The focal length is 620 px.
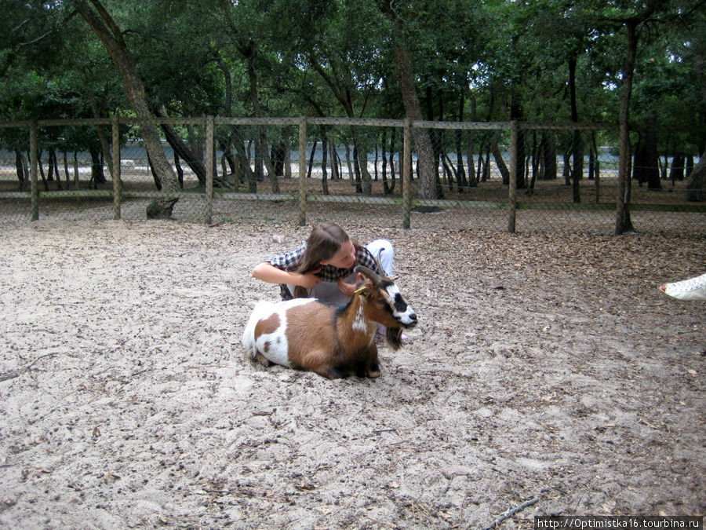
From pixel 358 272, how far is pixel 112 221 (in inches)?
354

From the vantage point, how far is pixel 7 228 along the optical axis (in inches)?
444

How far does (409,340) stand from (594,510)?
2396mm

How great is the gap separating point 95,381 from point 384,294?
1.93 meters

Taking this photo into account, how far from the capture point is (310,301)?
422 centimetres

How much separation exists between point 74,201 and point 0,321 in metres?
13.6

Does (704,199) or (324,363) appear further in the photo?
(704,199)

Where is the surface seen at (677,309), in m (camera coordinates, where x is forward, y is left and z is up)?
(5.84, -3.05, -0.42)

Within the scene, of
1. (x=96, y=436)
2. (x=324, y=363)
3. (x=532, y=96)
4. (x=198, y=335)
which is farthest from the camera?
(x=532, y=96)

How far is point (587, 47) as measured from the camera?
13359 millimetres

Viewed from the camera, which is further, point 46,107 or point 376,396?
point 46,107

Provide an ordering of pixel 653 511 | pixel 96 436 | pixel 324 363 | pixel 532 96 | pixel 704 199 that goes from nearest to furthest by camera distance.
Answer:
pixel 653 511
pixel 96 436
pixel 324 363
pixel 704 199
pixel 532 96

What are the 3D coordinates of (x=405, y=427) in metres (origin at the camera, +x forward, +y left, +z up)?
(3.38, -0.29, -0.88)

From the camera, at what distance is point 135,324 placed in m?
5.13

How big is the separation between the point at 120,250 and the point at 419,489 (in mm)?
6931

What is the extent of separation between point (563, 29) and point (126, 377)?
9.54 m

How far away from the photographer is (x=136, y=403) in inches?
141

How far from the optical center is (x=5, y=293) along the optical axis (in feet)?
20.1

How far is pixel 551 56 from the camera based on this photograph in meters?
14.1

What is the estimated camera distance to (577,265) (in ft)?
25.6

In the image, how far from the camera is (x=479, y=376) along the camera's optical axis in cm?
417

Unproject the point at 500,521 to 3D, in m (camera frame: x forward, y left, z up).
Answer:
(2.57, -0.61, -1.06)

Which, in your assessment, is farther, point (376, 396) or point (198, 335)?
point (198, 335)
